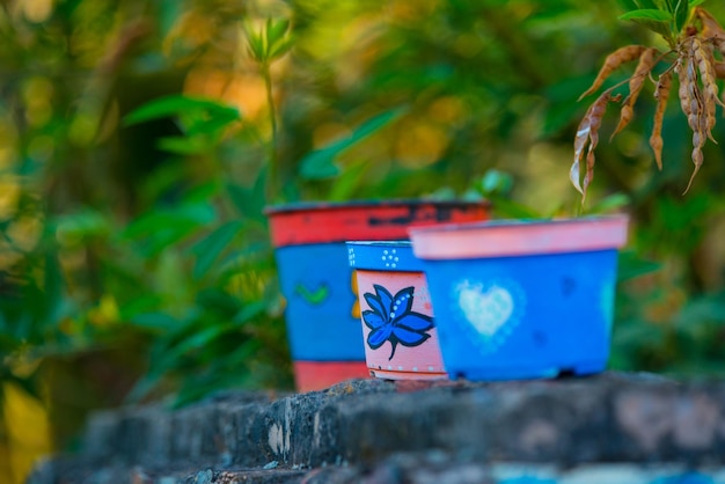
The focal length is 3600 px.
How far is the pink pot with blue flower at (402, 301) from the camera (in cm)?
231.7
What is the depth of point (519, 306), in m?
2.197
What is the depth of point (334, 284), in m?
2.545
